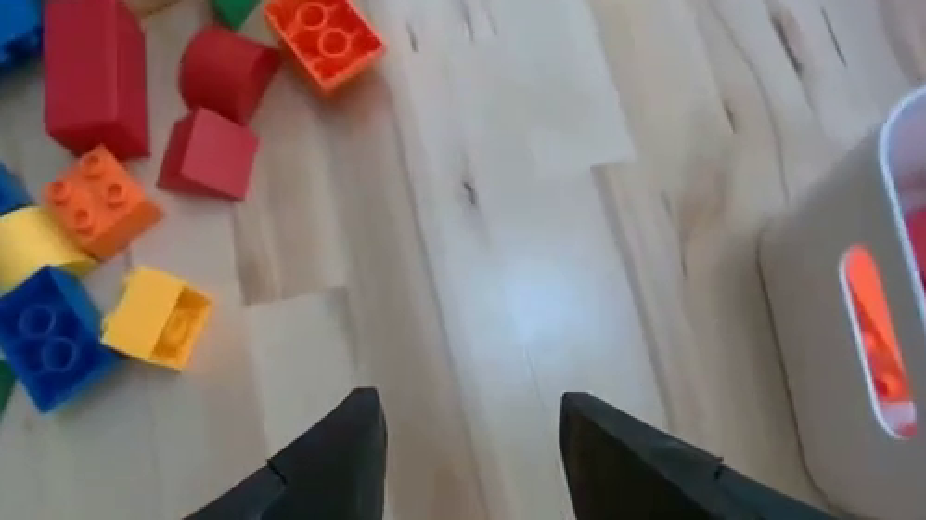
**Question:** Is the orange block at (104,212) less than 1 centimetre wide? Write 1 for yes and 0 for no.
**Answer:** 0

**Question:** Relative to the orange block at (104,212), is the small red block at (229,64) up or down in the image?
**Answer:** up

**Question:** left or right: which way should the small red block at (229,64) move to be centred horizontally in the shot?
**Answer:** right

